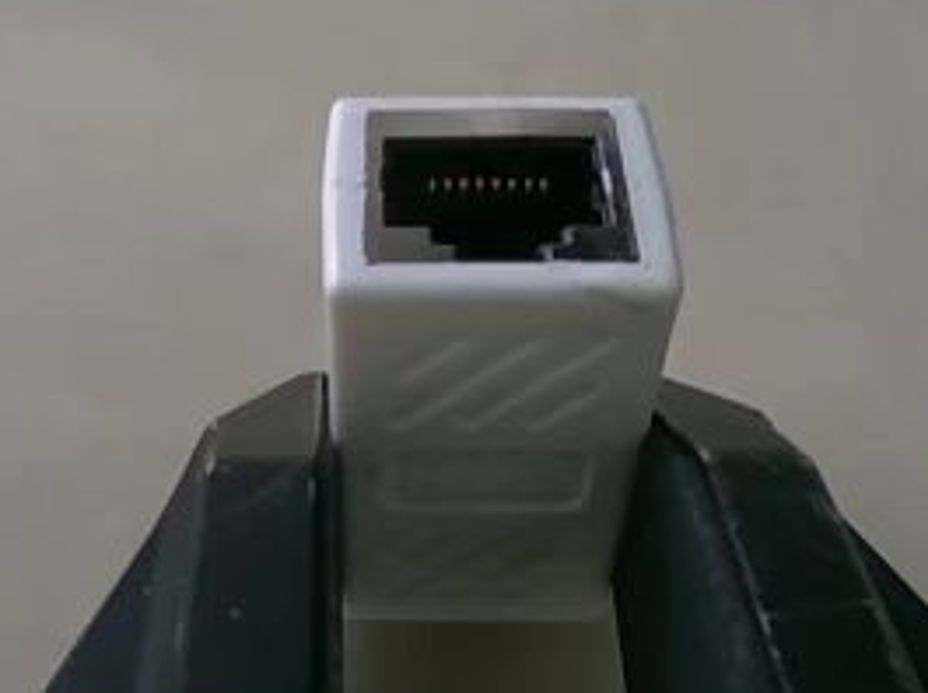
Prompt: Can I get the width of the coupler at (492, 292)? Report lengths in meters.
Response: about 0.020 m

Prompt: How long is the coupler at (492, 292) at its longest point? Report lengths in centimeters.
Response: about 3.6 cm

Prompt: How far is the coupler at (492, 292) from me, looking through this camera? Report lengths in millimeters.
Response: about 79 mm

